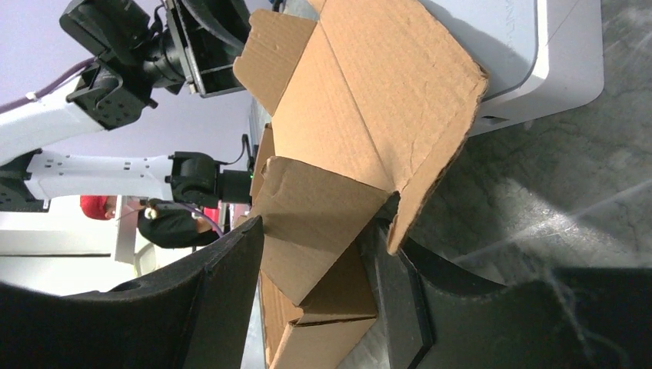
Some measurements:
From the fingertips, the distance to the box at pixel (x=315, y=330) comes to 0.072 meters.
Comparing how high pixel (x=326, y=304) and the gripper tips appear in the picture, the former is lower.
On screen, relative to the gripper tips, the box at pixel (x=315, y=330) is lower.
